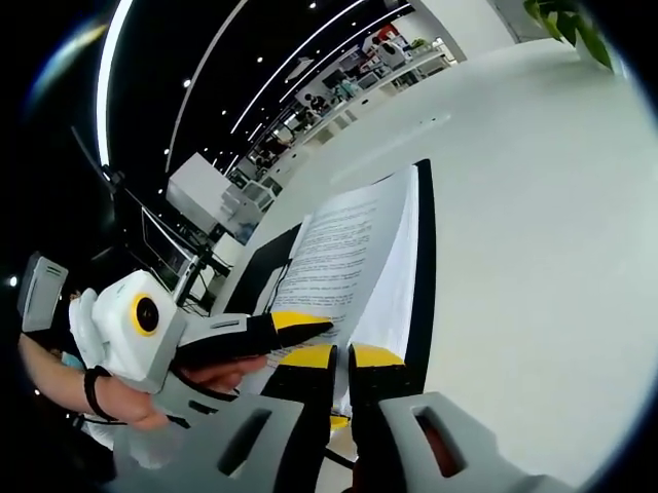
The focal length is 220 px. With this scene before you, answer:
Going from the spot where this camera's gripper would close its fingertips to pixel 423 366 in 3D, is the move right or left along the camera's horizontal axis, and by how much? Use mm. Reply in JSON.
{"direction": "right", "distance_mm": 46}

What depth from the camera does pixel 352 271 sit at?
0.201m

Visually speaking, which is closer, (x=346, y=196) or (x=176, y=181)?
(x=346, y=196)

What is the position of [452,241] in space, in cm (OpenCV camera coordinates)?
(8.8, -0.7, 14.9)

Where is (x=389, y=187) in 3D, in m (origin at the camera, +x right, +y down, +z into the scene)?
(0.064, -0.079, 0.256)

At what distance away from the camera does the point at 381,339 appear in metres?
0.130

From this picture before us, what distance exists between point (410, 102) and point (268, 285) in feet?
1.973

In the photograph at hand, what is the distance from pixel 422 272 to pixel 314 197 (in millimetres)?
368

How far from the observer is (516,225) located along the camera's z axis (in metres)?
0.112

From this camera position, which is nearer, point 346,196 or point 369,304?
point 369,304

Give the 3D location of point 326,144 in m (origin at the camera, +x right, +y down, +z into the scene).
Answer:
(-0.053, -0.511, 0.946)

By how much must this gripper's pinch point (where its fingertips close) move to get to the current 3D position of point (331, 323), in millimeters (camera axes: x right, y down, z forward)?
(-9, -3, 46)

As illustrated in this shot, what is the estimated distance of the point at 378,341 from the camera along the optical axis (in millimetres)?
130

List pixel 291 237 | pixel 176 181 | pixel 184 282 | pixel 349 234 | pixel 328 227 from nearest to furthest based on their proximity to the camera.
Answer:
pixel 349 234, pixel 328 227, pixel 291 237, pixel 184 282, pixel 176 181

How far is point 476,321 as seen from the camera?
0.102m

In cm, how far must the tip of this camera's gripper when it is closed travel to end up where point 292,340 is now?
5.5

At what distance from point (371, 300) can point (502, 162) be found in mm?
178

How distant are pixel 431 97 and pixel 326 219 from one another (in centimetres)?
43.4

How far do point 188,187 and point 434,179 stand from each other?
4.829 meters

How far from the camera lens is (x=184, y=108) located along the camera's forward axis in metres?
2.154

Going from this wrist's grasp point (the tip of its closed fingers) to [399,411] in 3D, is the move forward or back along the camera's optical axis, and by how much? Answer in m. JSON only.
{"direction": "back", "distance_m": 0.074}

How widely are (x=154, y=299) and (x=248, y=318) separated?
7.9cm

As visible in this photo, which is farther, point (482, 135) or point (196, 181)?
point (196, 181)

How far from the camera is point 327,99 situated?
4479mm

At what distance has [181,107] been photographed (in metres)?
2.102

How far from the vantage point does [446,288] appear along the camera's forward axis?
131 mm

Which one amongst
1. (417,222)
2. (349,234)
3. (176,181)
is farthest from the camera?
(176,181)
